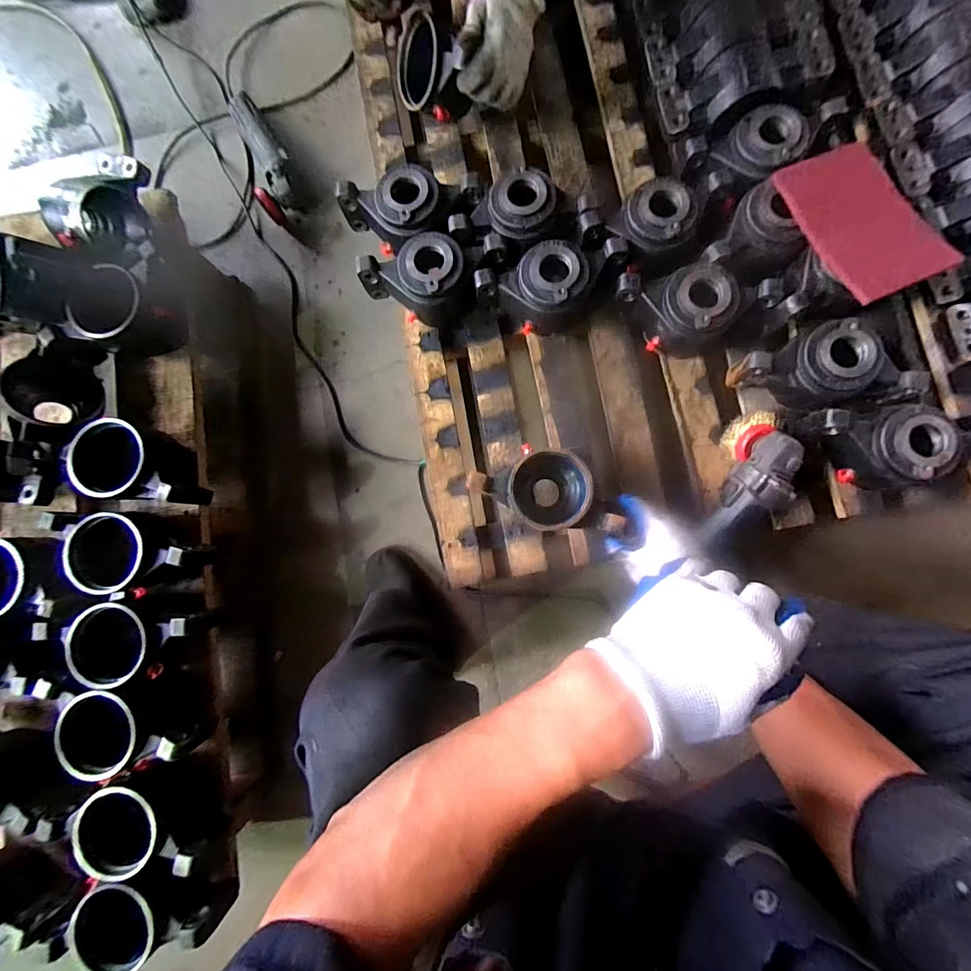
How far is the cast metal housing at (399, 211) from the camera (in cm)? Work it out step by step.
Edge pixels: (354, 231), (479, 189)
True size ≈ 21.2 cm
Size in the image = sqrt((479 - 354)^2 + (231 - 189)^2) = 132 px
Focal length ≈ 410 px
Distance from the camera = focal length * true size / size in the image = 410 * 21.2 / 132 = 65.8 cm
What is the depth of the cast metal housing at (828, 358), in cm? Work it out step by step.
Edge pixels: (728, 376), (928, 388)
True size ≈ 29.3 cm
Size in the image = sqrt((928 - 728)^2 + (388 - 376)^2) = 200 px
Distance from the camera = focal length * true size / size in the image = 410 * 29.3 / 200 = 60.1 cm
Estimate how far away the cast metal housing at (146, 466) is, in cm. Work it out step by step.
Edge pixels: (63, 456), (196, 464)
True size ≈ 20.7 cm
Size in the image = sqrt((196 - 63)^2 + (464 - 456)^2) = 133 px
Distance from the camera = focal length * true size / size in the image = 410 * 20.7 / 133 = 63.8 cm
